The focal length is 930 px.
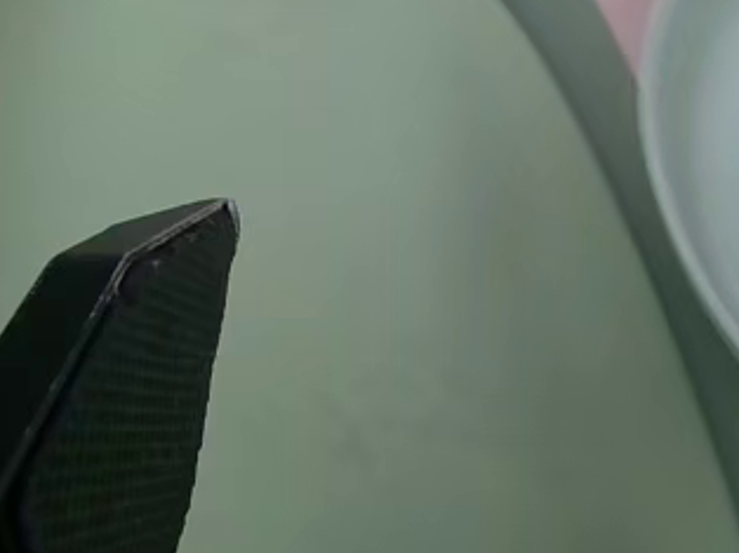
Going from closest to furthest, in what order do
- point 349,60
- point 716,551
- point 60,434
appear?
point 60,434 < point 716,551 < point 349,60

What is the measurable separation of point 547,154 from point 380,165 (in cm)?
3.9

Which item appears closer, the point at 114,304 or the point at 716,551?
the point at 114,304

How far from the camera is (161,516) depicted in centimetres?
8.4

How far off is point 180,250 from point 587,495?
12.0 cm

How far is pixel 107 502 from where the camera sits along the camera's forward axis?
7.2cm

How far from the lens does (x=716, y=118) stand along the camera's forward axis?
210 mm

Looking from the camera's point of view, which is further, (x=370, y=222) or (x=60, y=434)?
(x=370, y=222)

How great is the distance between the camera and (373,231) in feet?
0.677

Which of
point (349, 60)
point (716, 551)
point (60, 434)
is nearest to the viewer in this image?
point (60, 434)

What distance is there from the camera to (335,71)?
0.738 ft

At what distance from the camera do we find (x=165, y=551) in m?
0.085

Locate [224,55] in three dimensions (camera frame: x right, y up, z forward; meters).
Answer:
(-0.035, 0.054, 0.228)

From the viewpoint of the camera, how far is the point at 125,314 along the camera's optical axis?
7.4 cm

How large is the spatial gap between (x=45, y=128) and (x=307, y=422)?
9.4 cm

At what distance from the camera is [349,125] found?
0.218 meters

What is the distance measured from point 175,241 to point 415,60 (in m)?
0.151

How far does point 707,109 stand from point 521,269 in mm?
61

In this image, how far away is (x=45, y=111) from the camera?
221 mm

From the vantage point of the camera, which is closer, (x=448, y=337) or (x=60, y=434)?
(x=60, y=434)

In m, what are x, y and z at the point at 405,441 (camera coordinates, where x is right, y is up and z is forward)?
(0.008, -0.032, 0.186)

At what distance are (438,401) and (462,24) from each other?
0.319 ft

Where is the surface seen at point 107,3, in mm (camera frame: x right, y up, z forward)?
(-66, 69, 235)
